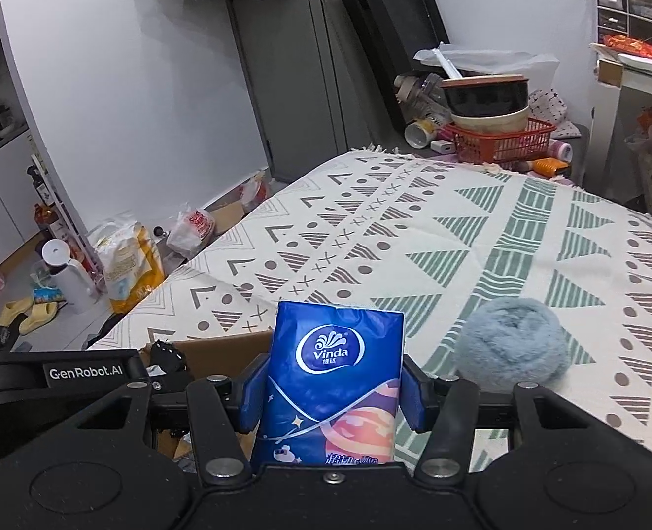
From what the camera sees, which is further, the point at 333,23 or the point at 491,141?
the point at 333,23

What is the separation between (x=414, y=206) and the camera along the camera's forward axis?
0.53m

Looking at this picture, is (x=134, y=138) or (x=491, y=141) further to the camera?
(x=134, y=138)

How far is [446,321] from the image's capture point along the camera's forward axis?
364 mm

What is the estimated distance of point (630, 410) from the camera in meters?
0.22

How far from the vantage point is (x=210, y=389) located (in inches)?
3.44

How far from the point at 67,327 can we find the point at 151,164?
0.74 metres

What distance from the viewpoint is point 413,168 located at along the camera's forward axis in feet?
1.98

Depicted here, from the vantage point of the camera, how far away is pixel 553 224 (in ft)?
1.42

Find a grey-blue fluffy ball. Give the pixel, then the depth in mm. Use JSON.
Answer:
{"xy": [511, 342], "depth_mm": 243}

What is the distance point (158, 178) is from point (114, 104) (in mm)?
357

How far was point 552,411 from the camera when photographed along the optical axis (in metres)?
0.07

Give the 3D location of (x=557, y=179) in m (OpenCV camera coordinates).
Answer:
(0.386, -0.146, 0.518)

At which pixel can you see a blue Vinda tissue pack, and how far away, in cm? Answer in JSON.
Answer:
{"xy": [333, 372], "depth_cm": 11.5}

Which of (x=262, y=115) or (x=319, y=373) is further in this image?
(x=262, y=115)

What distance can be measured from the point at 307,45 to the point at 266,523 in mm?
1437

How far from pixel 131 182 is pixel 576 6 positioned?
154.1 centimetres

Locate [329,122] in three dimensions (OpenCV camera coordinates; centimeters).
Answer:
(1.2, -56.2, 137.2)

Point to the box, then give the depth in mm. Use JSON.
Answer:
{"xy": [220, 347], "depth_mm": 296}

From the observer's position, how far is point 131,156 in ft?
3.97
